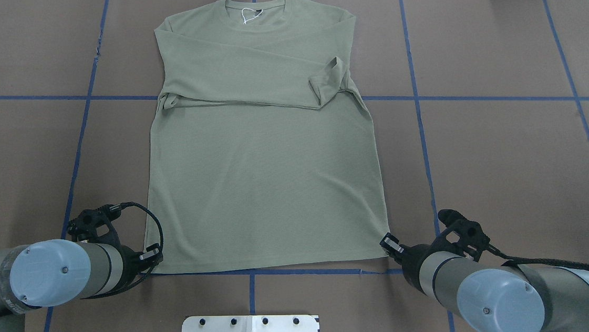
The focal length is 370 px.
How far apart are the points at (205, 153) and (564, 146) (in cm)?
84.1
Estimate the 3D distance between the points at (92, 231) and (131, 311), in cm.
24.1
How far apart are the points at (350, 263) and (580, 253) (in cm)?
49.6
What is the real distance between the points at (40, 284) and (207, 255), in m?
0.38
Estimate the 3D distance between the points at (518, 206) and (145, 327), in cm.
83.1
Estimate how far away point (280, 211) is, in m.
0.80
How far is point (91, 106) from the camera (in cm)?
89.0
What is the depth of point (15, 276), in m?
0.43
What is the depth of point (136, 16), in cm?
98.3
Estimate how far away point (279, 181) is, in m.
0.82
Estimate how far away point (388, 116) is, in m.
0.89
